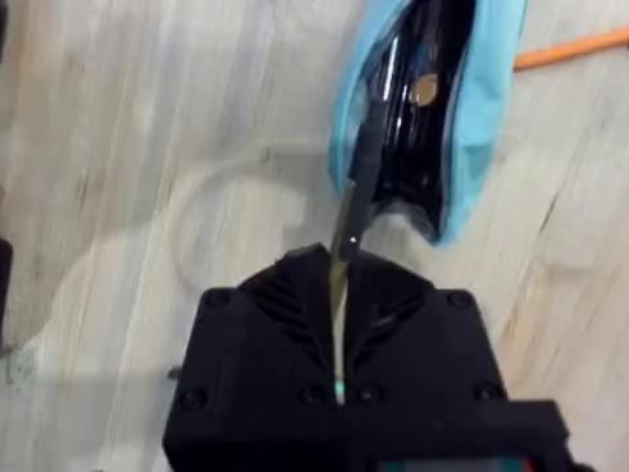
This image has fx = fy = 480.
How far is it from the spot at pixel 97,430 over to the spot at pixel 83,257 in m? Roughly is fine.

0.15 metres.

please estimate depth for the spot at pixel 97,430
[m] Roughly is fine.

0.41 metres.

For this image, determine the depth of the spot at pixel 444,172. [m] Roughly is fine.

0.26 metres.

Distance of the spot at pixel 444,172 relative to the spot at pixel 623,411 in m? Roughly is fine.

0.28 metres.

